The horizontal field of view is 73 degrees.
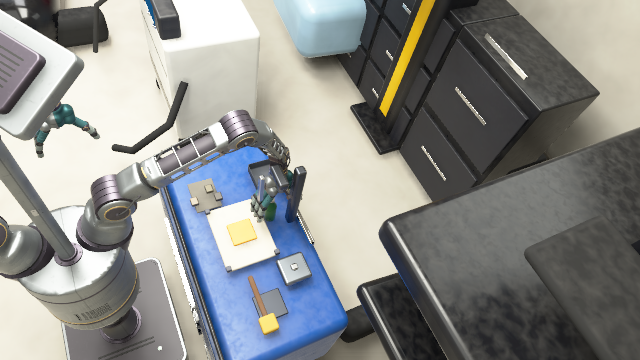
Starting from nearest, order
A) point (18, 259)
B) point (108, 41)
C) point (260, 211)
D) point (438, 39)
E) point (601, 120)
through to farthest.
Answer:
point (18, 259) → point (260, 211) → point (438, 39) → point (601, 120) → point (108, 41)

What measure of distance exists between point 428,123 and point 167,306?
2.08 m

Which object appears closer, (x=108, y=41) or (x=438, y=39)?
(x=438, y=39)

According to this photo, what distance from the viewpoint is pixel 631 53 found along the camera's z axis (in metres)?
2.96

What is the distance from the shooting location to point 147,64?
369.6cm

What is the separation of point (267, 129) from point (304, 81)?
2415mm

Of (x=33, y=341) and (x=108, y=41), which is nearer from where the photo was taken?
(x=33, y=341)

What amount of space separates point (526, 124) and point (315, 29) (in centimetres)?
175.9

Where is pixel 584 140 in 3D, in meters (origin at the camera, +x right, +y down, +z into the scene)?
(2.087, -0.312, 3.438)

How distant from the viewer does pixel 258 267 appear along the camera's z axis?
81.97 inches

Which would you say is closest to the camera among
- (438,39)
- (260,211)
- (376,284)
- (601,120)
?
(376,284)

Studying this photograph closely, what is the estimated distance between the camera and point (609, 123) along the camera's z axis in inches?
126.91

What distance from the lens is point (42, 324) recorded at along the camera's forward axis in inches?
97.00

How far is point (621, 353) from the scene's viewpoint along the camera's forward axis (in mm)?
1126

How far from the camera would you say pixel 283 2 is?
3.64 m

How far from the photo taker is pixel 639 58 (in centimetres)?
292.2

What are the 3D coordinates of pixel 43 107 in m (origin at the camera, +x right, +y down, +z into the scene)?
(-0.581, -0.152, 0.915)

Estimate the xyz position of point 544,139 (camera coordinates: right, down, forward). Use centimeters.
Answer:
(137.6, -24.8, 267.0)

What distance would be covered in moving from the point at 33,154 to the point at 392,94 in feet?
8.61

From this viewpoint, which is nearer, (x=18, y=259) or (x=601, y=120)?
(x=18, y=259)

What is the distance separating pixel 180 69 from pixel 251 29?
0.49m

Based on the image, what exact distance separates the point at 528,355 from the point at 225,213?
143.5 centimetres

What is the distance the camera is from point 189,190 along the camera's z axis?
7.341 ft
